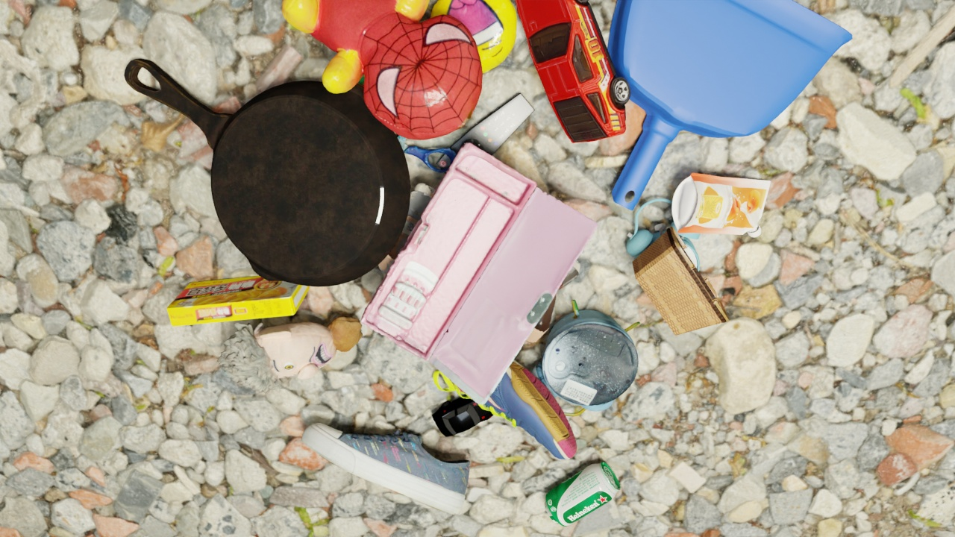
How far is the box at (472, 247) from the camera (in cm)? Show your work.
Edges: (525, 178), (422, 355)
Physical span ≈ 23.9 cm
Span in pixels = √((525 - 422)² + (355 - 178)²) = 205 px
Focal length ≈ 680 px
Depth = focal length · physical span / span in pixels = 680 · 23.9 / 205 = 79.3 cm
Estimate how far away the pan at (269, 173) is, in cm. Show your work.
Edges: (145, 59), (291, 283)
Physical span ≈ 29.0 cm
Span in pixels = √((291 - 145)² + (283 - 59)²) = 267 px
Depth = focal length · physical span / span in pixels = 680 · 29.0 / 267 = 73.9 cm
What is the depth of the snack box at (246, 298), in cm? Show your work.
Edges: (168, 306), (306, 294)
Physical span ≈ 16.9 cm
Span in pixels = √((306 - 168)² + (306 - 294)²) = 139 px
Depth = focal length · physical span / span in pixels = 680 · 16.9 / 139 = 82.7 cm
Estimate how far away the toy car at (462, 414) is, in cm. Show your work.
Edges: (443, 435), (489, 411)
Physical span ≈ 6.9 cm
Span in pixels = √((489 - 443)² + (435 - 411)²) = 52 px
Depth = focal length · physical span / span in pixels = 680 · 6.9 / 52 = 90.2 cm
